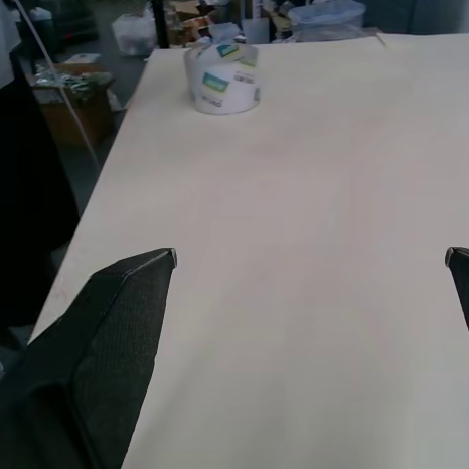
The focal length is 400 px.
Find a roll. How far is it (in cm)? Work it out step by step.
Location: (220, 70)
Edges: (188, 81), (257, 78)
Size in pixels = √((257 - 188)² + (81 - 78)²) = 69 px
True size ≈ 8.0 cm
Distance from the camera = focal length · true size / size in pixels = 400 · 8.0 / 69 = 46.4 cm
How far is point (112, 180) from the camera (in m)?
0.385
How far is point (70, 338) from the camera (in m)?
0.060
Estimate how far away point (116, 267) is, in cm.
8.0
